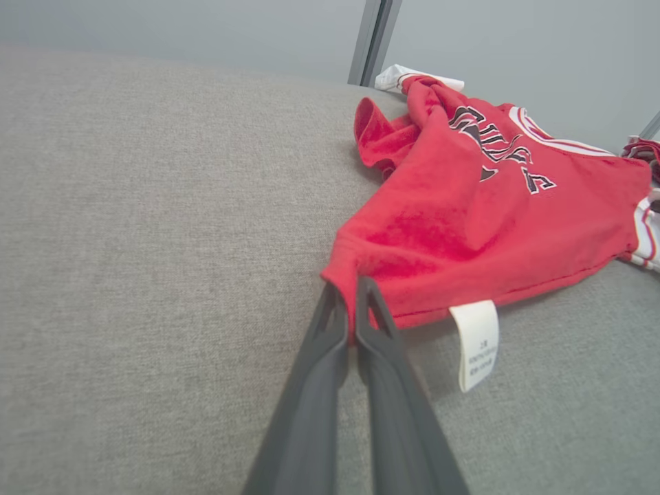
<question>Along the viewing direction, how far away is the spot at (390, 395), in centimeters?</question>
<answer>Close to 6.5 cm.</answer>
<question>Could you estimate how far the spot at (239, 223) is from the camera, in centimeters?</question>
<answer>Maybe 17.6 cm.</answer>
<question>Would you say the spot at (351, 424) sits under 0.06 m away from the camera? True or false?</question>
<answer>false</answer>
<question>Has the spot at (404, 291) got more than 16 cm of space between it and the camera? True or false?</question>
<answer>false</answer>
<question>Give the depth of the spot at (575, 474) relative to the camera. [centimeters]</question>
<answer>It's 13.4 cm away.</answer>
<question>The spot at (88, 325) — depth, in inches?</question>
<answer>Looks like 5.1 in.</answer>
